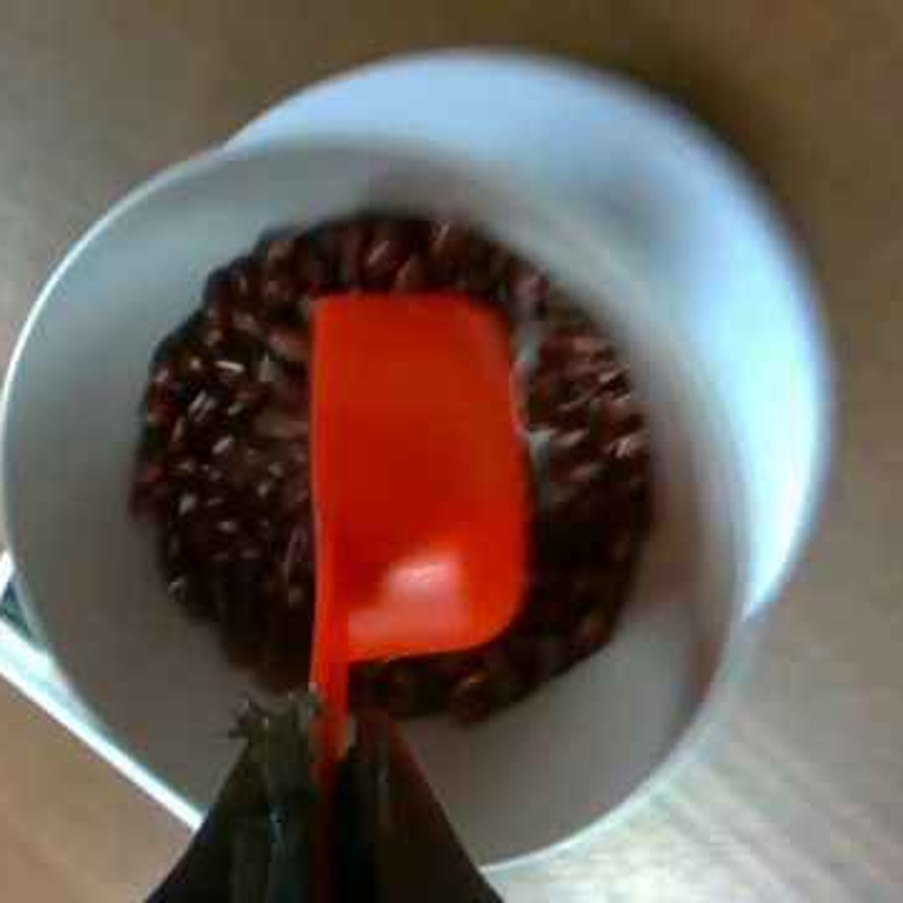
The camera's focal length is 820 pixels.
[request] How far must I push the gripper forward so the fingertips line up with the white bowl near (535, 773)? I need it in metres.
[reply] approximately 0.032 metres
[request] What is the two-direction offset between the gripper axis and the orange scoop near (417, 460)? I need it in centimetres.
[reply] right 1.0 centimetres / up 2.3 centimetres
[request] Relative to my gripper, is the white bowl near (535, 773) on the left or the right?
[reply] right
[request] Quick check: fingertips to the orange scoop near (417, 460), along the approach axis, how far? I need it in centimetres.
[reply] approximately 2.9 centimetres
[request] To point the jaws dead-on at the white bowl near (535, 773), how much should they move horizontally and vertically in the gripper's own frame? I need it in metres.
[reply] right 0.033 metres / down 0.037 metres
